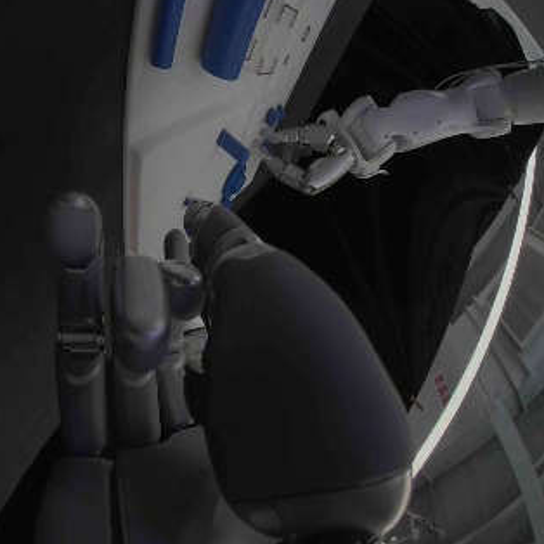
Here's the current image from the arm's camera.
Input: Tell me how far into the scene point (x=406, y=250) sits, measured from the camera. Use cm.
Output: 93.8 cm.
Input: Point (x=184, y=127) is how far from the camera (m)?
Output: Close to 0.173 m.
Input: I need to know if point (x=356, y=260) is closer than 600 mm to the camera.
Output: no
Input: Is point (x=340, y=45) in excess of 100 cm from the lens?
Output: no
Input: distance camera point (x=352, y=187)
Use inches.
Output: It's roughly 34.3 in from the lens.
